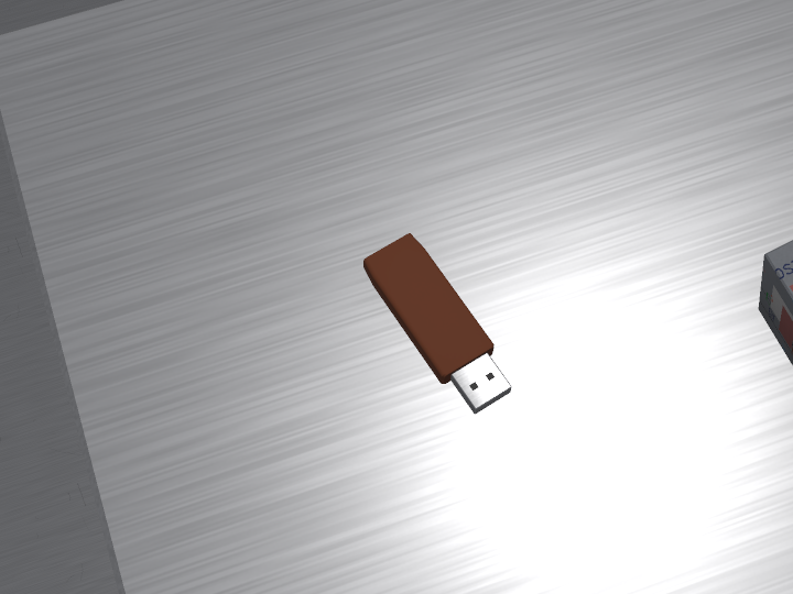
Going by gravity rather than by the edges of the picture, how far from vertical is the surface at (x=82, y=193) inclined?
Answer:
90 degrees.
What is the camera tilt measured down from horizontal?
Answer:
66 degrees.
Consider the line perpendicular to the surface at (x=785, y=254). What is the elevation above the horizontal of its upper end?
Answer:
75 degrees.
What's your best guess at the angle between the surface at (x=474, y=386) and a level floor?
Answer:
0 degrees.
